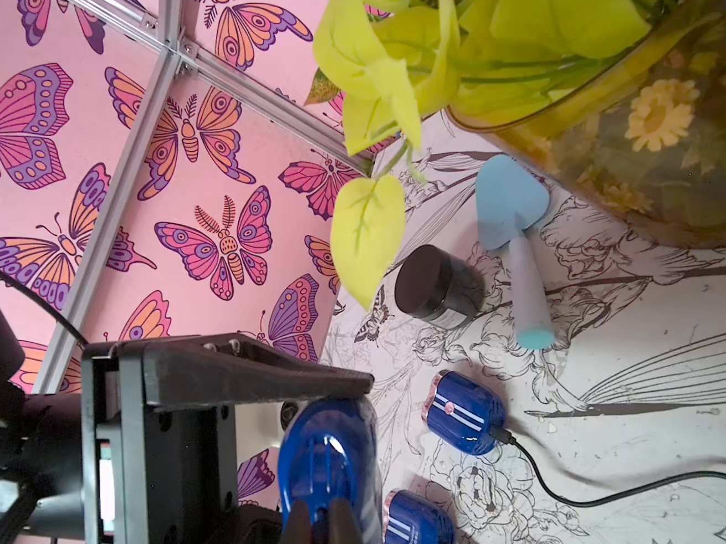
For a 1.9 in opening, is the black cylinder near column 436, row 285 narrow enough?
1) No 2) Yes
1

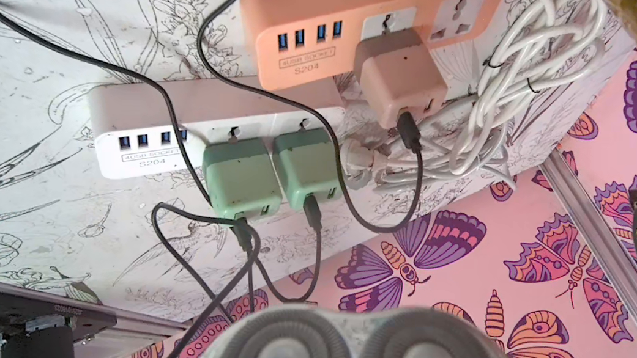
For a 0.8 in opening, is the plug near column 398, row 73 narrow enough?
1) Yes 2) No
2

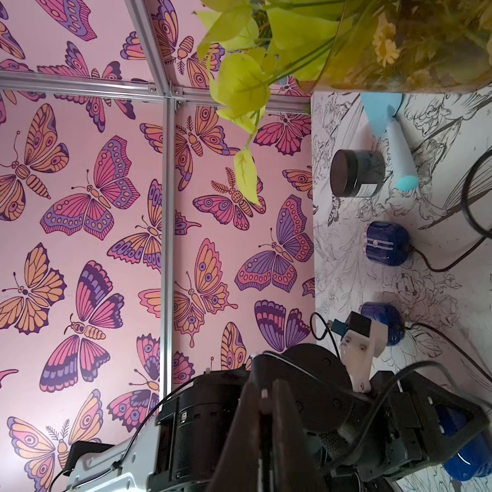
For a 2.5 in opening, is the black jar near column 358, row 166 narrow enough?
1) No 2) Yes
1

